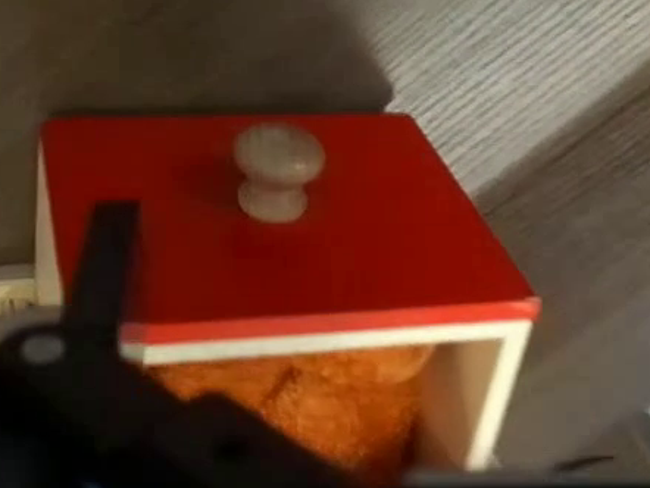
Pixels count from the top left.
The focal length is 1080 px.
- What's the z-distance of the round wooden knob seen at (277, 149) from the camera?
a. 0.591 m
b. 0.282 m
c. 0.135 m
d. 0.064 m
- b
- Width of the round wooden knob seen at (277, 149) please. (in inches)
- 0.8 in
